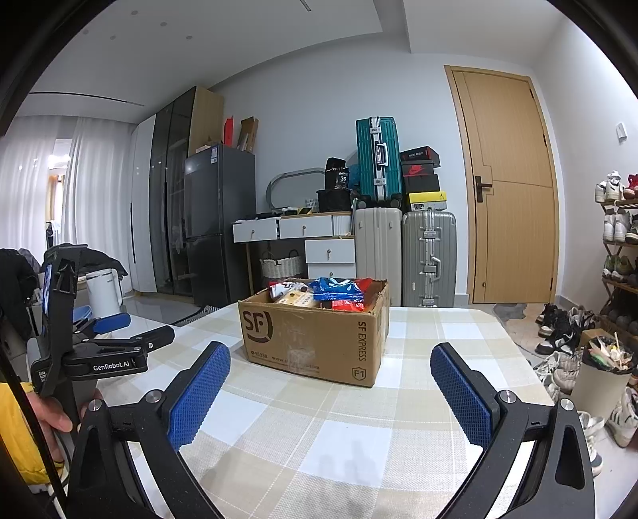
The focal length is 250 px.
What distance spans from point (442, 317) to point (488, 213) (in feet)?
7.29

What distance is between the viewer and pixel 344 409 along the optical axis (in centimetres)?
27.0

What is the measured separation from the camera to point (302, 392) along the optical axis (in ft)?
1.01

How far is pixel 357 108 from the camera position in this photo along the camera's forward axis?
226.9 centimetres

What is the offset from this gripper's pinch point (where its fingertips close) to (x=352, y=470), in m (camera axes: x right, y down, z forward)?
(0.020, 0.145, 0.047)

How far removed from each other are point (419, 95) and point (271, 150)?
1.88 m

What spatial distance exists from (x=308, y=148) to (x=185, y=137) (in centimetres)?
163.6

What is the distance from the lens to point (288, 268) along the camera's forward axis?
227.0 cm

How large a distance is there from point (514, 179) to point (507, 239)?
68.2 centimetres

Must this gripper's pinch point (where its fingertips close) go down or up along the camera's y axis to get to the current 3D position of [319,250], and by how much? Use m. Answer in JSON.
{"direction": "up", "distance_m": 0.271}

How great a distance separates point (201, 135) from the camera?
245.6 centimetres

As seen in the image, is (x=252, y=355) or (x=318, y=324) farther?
(x=252, y=355)

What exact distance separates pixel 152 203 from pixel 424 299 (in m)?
3.60

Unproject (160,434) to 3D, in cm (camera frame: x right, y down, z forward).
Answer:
(-4.7, 4.4, 4.5)

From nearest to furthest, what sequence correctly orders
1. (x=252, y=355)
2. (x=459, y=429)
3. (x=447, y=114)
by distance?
(x=459, y=429) → (x=252, y=355) → (x=447, y=114)

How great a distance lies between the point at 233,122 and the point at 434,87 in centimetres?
261.2

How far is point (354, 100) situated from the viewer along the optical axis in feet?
7.40

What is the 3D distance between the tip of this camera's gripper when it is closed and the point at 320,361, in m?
0.22

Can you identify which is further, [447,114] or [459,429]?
[447,114]

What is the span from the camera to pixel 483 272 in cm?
224.1

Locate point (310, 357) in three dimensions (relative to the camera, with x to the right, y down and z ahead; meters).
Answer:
(-0.029, 0.115, 0.339)

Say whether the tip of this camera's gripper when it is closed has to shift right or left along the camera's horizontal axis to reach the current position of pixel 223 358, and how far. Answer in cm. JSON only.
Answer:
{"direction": "left", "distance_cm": 4.8}

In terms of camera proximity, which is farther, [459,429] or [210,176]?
[210,176]

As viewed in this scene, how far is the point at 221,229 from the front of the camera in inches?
90.81

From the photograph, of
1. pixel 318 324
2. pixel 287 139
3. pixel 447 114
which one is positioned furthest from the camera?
pixel 287 139

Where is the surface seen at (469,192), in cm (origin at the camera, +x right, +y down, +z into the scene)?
(145.1, -88.3, 214.5)

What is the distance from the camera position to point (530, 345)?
1.24m
